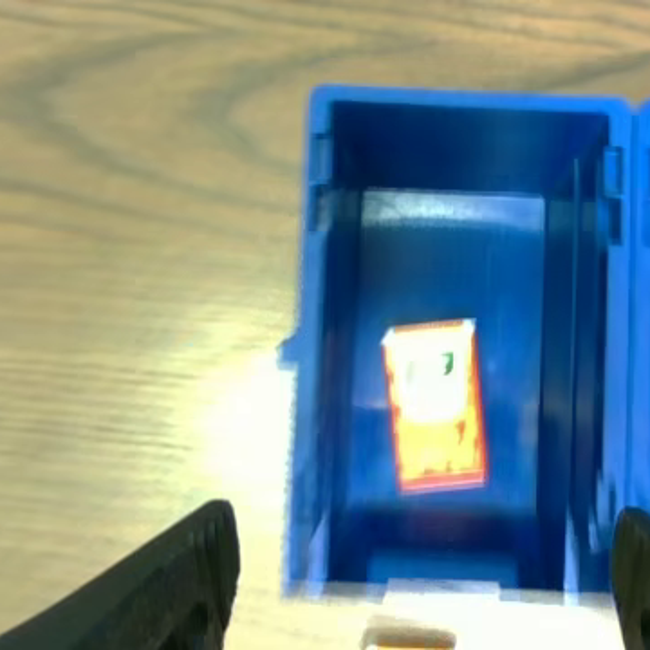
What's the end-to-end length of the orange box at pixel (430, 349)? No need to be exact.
~6 cm.

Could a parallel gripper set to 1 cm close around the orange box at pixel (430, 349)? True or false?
False.

